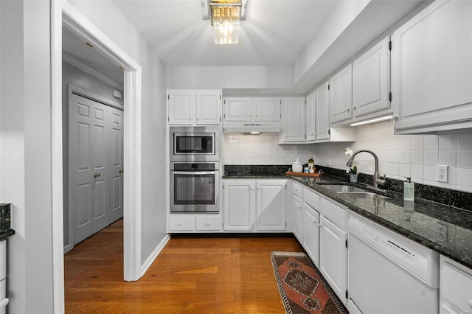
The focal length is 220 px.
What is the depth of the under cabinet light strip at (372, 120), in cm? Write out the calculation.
Opposite edges: (349, 125), (395, 116)
Real span ~ 38.4 cm
Apparent span = sqrt((395 - 349)**2 + (125 - 116)**2) = 47 px
Depth = focal length * real span / apparent span = 220 * 38.4 / 47 = 179.7 cm
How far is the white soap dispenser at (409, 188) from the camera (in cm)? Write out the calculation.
Opposite edges: (409, 178), (409, 200)
Real span ~ 17.2 cm
Apparent span = 200 - 178 = 22 px
Depth = focal length * real span / apparent span = 220 * 17.2 / 22 = 172.0 cm
